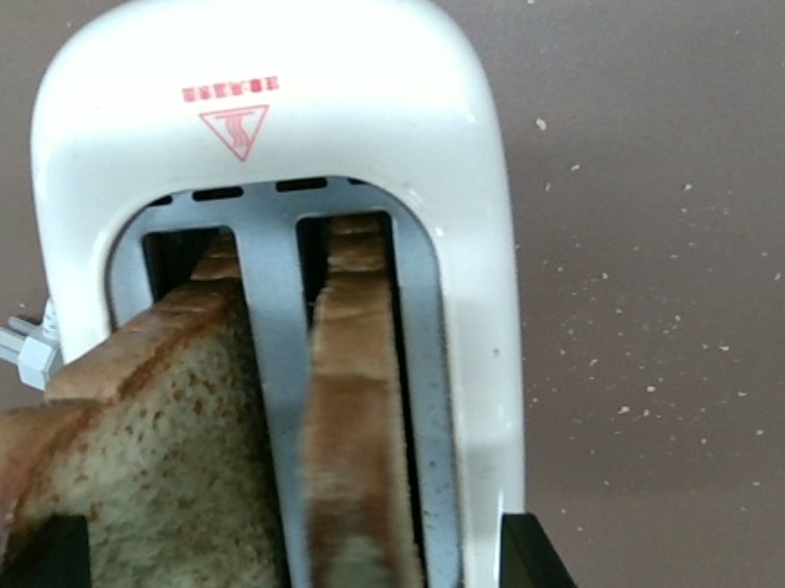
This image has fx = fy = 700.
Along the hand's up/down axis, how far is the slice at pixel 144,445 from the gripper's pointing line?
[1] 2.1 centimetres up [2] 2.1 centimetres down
1

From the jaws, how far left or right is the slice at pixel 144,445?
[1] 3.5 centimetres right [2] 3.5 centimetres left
2

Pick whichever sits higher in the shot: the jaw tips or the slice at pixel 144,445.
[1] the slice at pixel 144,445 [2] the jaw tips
1

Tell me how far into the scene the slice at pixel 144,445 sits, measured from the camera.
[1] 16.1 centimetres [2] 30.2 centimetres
1

